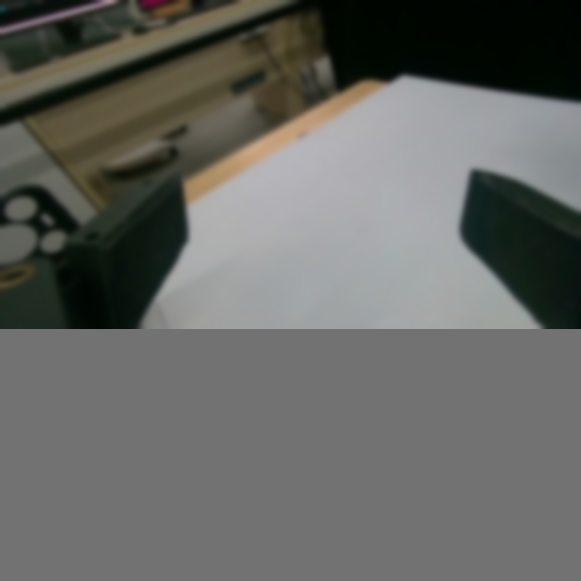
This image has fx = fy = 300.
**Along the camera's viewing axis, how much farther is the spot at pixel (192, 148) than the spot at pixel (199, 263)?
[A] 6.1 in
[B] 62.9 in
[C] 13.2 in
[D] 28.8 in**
[B] 62.9 in

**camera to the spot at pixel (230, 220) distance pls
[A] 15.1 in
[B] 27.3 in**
[A] 15.1 in

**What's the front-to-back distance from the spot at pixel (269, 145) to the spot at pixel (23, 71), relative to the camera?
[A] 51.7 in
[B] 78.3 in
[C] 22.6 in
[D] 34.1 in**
[C] 22.6 in

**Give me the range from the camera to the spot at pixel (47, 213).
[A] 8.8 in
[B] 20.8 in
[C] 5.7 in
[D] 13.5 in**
[A] 8.8 in

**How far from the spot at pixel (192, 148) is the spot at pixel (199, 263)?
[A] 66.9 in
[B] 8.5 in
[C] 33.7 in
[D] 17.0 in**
[A] 66.9 in

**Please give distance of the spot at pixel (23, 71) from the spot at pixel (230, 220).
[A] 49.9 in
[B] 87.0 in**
[A] 49.9 in

